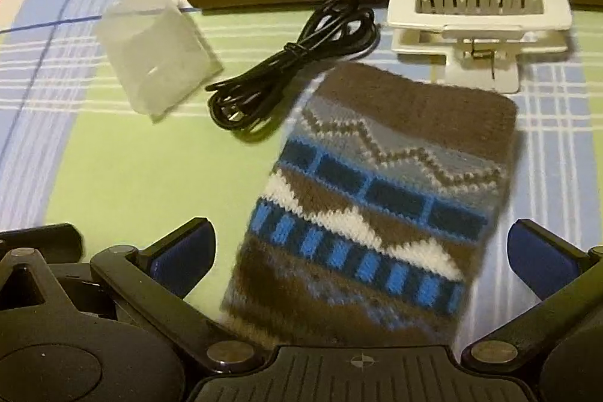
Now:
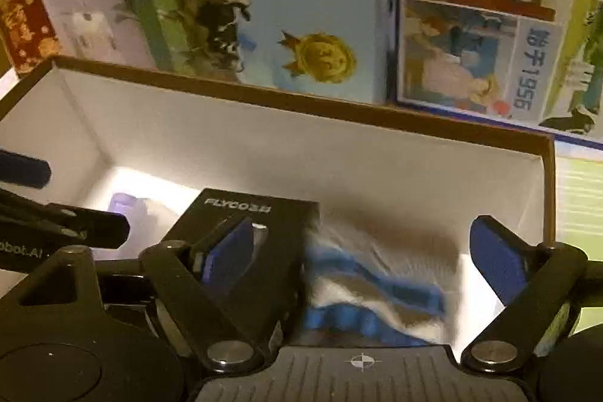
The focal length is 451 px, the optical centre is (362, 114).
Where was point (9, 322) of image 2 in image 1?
on the gripper
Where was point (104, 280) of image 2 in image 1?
on the gripper
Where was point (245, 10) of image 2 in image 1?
out of view
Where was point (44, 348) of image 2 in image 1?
on the gripper
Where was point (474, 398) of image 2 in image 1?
on the gripper
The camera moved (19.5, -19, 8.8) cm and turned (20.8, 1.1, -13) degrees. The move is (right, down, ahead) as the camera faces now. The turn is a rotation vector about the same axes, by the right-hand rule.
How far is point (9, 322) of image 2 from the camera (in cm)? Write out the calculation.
In image 1: it moves with the camera, so can't triangulate
Depth ≈ 5.0 cm
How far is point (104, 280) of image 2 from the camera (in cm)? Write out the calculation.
In image 1: it moves with the camera, so can't triangulate
Depth ≈ 7.7 cm
